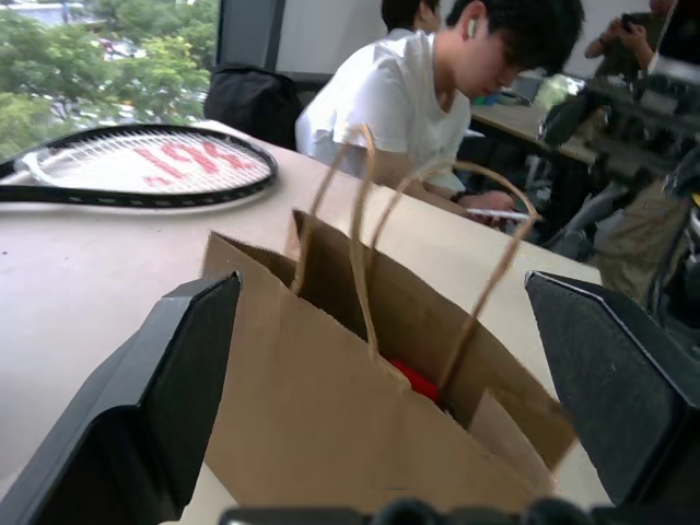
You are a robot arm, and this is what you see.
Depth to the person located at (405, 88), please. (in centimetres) 82.6
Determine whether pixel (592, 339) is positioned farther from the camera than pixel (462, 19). no
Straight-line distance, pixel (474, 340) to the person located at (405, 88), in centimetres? 73.5
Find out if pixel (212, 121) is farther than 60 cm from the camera yes
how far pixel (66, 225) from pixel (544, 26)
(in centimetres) 79.5
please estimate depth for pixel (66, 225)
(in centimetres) 42.2
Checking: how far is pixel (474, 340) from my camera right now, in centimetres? 19.6
